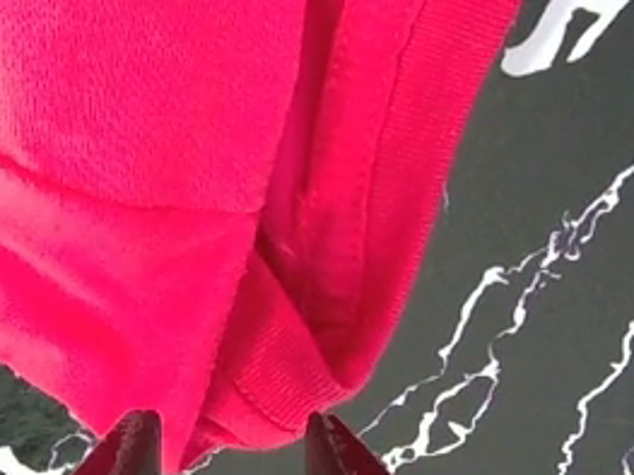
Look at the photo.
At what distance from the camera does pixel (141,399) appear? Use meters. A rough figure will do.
roughly 0.17 m

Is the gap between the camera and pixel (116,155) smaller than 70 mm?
no

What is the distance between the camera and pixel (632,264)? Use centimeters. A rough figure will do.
roughly 19 cm

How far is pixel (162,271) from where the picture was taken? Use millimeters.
roughly 157 mm

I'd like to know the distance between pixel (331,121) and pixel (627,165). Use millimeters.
roughly 60 mm

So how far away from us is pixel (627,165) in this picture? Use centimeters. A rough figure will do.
roughly 18 cm

